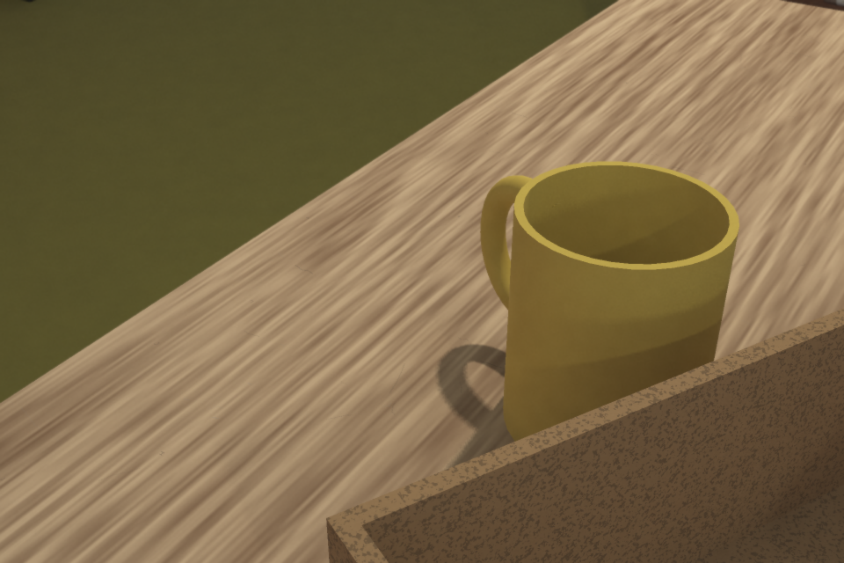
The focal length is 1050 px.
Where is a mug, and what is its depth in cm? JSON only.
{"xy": [598, 306], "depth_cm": 31.2}
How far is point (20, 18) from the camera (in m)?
2.69
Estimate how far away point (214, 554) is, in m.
0.32
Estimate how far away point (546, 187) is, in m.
0.35
